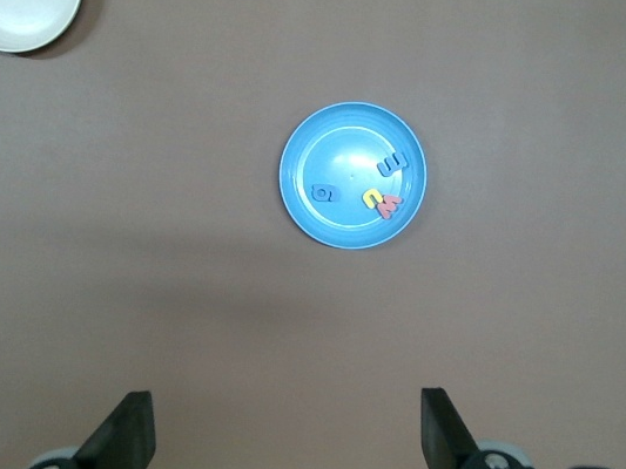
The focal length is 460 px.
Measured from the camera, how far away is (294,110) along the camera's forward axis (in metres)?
0.63

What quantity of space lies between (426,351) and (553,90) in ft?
1.32

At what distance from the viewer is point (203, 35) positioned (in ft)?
2.04

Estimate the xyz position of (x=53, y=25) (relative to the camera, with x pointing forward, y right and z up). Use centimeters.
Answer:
(61.4, -35.3, 28.5)

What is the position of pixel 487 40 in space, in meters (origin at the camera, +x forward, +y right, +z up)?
(0.608, 0.237, 0.264)

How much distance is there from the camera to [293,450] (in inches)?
26.65

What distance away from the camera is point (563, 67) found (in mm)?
607

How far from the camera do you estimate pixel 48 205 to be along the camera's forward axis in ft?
2.15

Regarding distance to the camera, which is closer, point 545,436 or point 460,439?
point 460,439

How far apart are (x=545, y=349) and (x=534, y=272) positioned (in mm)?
115

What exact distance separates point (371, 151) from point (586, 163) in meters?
0.30

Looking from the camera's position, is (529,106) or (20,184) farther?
(20,184)

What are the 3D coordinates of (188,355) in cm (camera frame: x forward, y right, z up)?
(66.9, -18.3, -17.8)

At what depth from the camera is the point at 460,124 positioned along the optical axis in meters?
0.62

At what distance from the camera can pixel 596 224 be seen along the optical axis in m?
0.62

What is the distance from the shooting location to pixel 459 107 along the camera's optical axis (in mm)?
618

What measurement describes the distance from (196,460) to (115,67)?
1.921 ft

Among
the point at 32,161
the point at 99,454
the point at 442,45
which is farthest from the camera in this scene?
the point at 32,161

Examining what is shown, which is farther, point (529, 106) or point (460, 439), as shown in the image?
point (529, 106)

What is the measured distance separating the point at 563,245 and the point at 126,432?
0.65m

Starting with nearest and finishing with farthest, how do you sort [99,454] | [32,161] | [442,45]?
1. [99,454]
2. [442,45]
3. [32,161]

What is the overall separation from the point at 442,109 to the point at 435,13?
12.9 cm

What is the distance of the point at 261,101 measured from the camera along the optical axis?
2.062 feet
